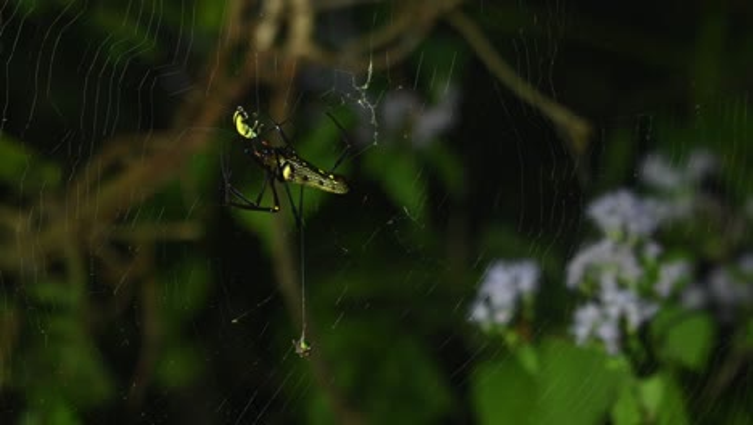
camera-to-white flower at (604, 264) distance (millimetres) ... 861
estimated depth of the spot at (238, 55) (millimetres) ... 984
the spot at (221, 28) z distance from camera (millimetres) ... 983
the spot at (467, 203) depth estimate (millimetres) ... 999
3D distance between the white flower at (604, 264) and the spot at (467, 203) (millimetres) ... 154
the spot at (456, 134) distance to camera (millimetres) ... 981
